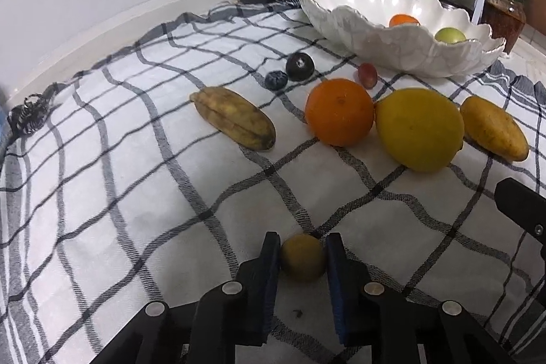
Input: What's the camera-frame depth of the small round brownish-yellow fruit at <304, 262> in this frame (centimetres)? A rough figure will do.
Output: Around 11 cm.
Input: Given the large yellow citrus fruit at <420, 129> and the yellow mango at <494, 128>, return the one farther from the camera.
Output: I think the yellow mango.
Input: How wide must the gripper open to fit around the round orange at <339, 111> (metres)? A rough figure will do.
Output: I'd estimate 0.05 m.
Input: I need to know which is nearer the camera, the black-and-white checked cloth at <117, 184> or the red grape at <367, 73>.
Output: The black-and-white checked cloth is the nearer one.
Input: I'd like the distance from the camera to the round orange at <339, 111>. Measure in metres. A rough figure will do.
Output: 0.16 m or so.
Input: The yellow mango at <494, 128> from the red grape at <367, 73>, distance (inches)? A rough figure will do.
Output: Roughly 5 in in a straight line.
